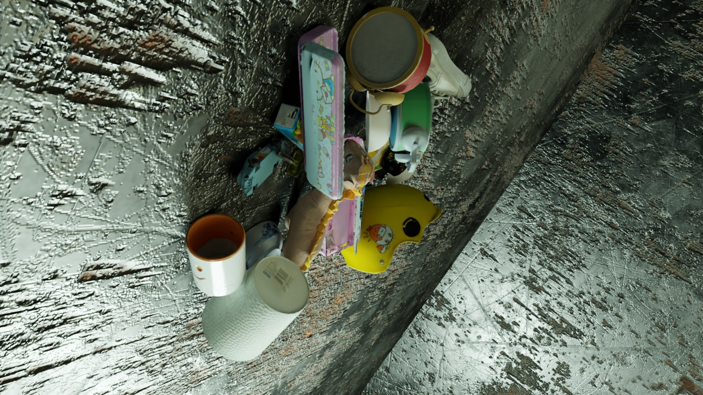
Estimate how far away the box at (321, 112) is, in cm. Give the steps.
Endpoints: (320, 25), (332, 199)
Actual span: about 23.9 cm
Apparent span = sqrt((332 - 320)^2 + (199 - 25)^2) = 174 px
Focal length: about 500 px
Depth = focal length * actual span / apparent span = 500 * 23.9 / 174 = 68.7 cm
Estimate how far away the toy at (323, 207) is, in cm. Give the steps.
Endpoints: (363, 148), (285, 257)
Actual span: about 22.2 cm
Apparent span = sqrt((363 - 285)^2 + (257 - 148)^2) = 134 px
Depth = focal length * actual span / apparent span = 500 * 22.2 / 134 = 82.8 cm
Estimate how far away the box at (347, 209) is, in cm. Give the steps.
Endpoints: (357, 137), (330, 256)
Actual span: about 22.2 cm
Apparent span = sqrt((357 - 330)^2 + (256 - 137)^2) = 122 px
Depth = focal length * actual span / apparent span = 500 * 22.2 / 122 = 91.0 cm
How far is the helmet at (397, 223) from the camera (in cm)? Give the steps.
Endpoints: (415, 188), (352, 269)
Actual span: about 22.1 cm
Apparent span = sqrt((415 - 352)^2 + (269 - 188)^2) = 103 px
Depth = focal length * actual span / apparent span = 500 * 22.1 / 103 = 107.3 cm
